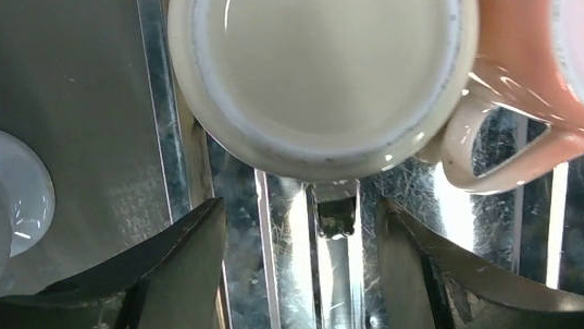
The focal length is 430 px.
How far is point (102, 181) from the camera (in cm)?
20.0
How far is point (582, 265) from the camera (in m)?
0.23
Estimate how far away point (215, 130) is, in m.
0.11
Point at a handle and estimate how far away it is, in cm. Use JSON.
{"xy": [555, 147], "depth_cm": 12.9}
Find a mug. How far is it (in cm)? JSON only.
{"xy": [323, 20], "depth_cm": 10.6}
